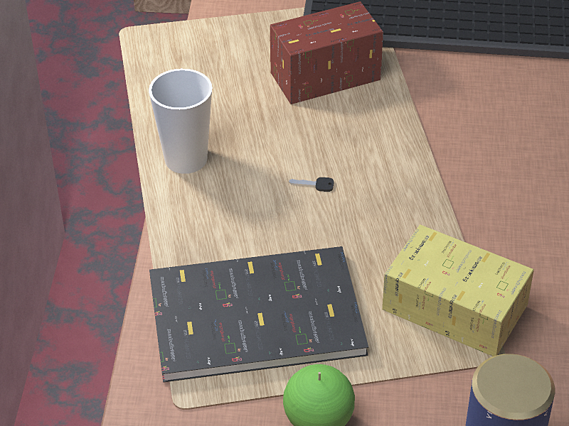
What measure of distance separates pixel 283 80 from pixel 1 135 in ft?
2.093

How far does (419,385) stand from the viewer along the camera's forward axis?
1.378 metres

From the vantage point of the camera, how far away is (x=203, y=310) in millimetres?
1427

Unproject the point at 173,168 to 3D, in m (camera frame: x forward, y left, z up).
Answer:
(1.590, 0.127, 0.051)

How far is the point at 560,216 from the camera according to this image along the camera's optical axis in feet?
5.061

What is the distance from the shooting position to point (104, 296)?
8.256 ft

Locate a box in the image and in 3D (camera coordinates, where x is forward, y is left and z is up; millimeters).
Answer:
(326,52), at (1640, -49, 190)

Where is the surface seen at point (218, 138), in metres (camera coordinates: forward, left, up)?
(1.634, 0.077, 0.088)

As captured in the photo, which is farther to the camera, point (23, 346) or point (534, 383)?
point (23, 346)

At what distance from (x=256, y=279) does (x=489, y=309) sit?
0.249 m

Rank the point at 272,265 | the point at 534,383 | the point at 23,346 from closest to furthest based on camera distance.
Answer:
1. the point at 534,383
2. the point at 272,265
3. the point at 23,346

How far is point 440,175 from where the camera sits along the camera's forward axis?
1590 mm

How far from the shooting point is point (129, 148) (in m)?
2.797

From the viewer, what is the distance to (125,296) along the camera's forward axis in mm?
2516

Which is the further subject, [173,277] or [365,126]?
[365,126]

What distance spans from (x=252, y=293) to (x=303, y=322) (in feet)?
0.215

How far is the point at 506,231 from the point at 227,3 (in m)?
0.526

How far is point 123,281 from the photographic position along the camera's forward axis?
2542 millimetres
